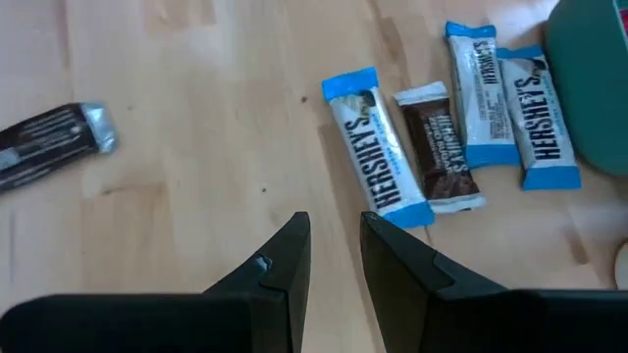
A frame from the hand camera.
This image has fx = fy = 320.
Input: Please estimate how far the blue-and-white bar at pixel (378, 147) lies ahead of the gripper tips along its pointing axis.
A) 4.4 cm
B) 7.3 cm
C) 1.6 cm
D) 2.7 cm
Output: B
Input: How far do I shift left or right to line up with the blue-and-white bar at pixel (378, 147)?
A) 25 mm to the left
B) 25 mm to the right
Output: B
